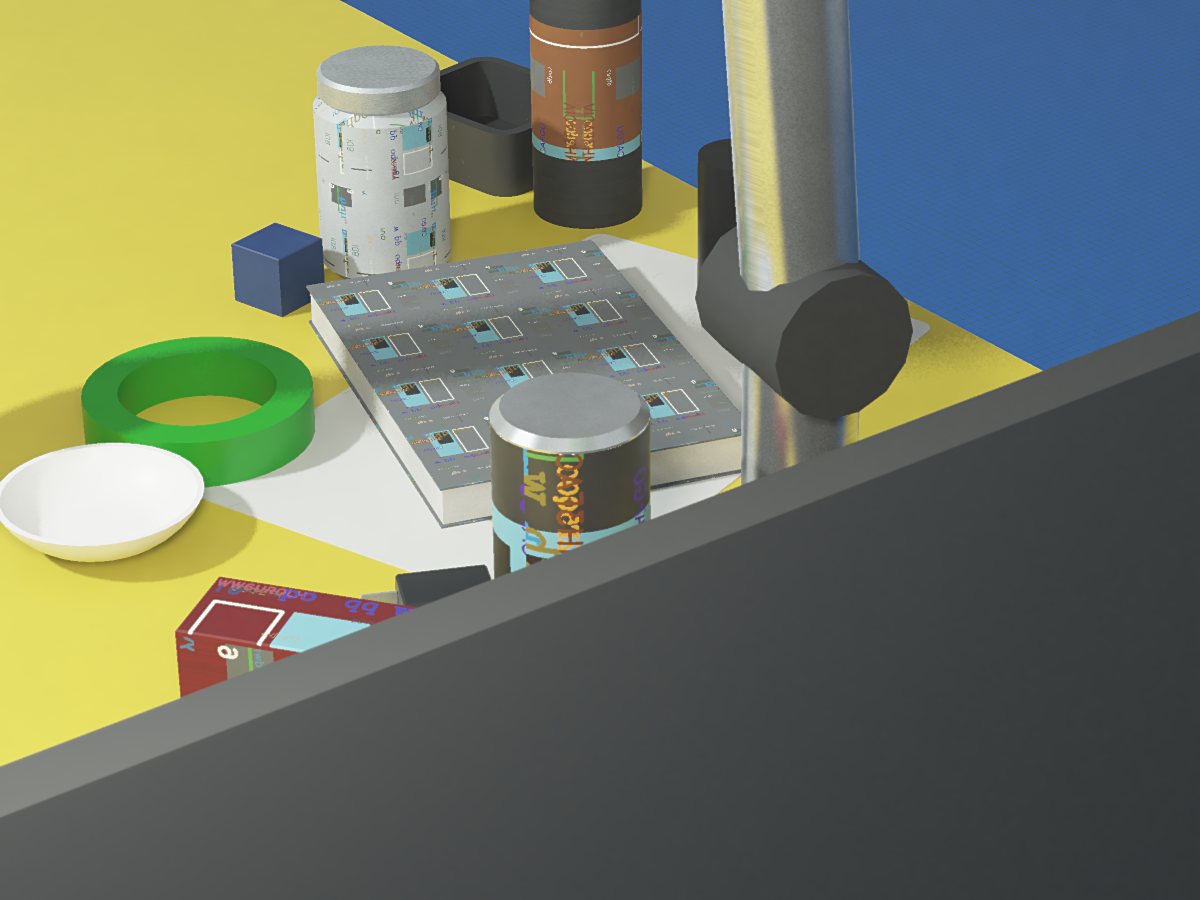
Seen from the camera, point (1087,490) lies at a depth of 1.01 m.
Measured from the camera, the block @ (277,268) is 1.68 m away.
From the lens, the bowl @ (99,500) is about 1.52 m away.
The range from the camera to the jar @ (381,161) is 1.69 m.
